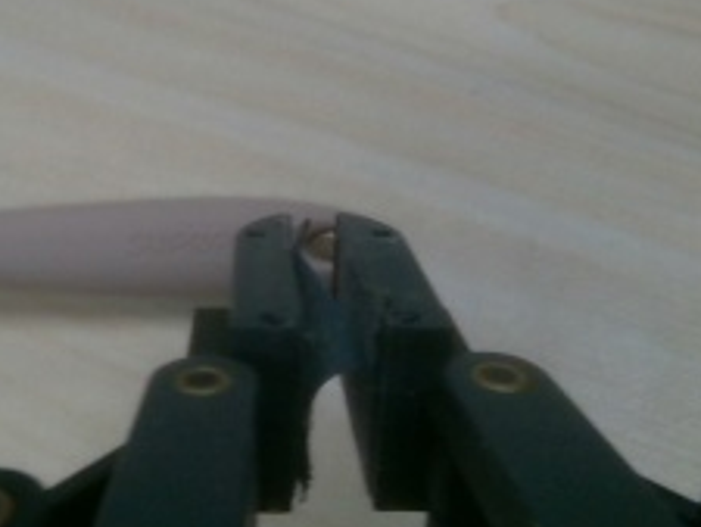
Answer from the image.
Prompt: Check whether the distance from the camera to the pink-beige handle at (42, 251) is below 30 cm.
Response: Yes.

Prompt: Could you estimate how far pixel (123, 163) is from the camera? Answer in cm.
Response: The depth is 17.4 cm.

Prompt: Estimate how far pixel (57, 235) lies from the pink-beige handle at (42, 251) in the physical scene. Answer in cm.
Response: It's about 0.5 cm.

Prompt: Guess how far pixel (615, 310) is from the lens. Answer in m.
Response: Somewhere near 0.161 m.

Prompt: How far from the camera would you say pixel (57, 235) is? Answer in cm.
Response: Roughly 15.3 cm.

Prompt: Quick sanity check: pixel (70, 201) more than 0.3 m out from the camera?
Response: No.

